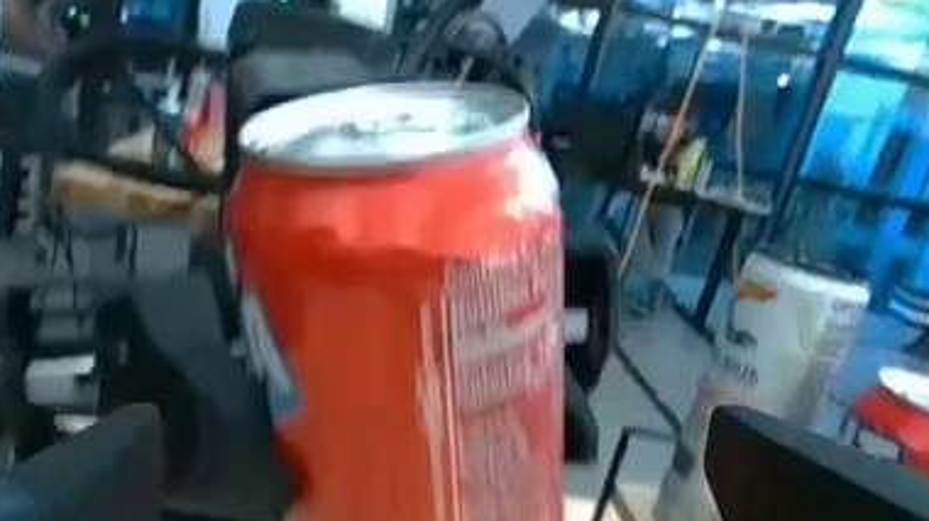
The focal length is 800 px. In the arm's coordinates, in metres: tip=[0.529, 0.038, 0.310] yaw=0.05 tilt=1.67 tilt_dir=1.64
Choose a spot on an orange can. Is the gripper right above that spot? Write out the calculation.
Orange can: at (394, 211)
Going straight down, the gripper lands: below the image
Offset right in the image ≈ -0.014 m
Offset up in the image ≈ 0.038 m
Image right, in the arm's axes = (cos(yaw), sin(yaw)) = (cos(0.05), sin(0.05)) = (0.999, 0.050)
Image up, in the arm's axes = (-sin(yaw), cos(yaw)) = (-0.050, 0.999)
Move = offset right * image right + offset up * image up = -0.014 * (0.999, 0.050) + 0.038 * (-0.050, 0.999) = (-0.016, 0.037) m
Goal = tip + move = (0.529, 0.038) + (-0.016, 0.037) = (0.513, 0.075) m
Length of the move = sqrt((-0.016)^2 + 0.037^2) = 0.040 m
Lined up (within 0.02 m)? 0.040 >= 0.02, so no
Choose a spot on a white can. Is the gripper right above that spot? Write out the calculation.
White can: at (795, 309)
Going straight down, the gripper lands: below the image
Offset right in the image ≈ 0.186 m
Offset up in the image ≈ 0.252 m
Image right, in the arm's axes = (cos(yaw), sin(yaw)) = (cos(0.05), sin(0.05)) = (0.999, 0.050)
Image up, in the arm's axes = (-sin(yaw), cos(yaw)) = (-0.050, 0.999)
Move = offset right * image right + offset up * image up = 0.186 * (0.999, 0.050) + 0.252 * (-0.050, 0.999) = (0.173, 0.261) m
Goal = tip + move = (0.529, 0.038) + (0.173, 0.261) = (0.702, 0.299) m
Length of the move = sqrt(0.173^2 + 0.261^2) = 0.313 m
Lined up (within 0.02 m)? 0.313 >= 0.02, so no
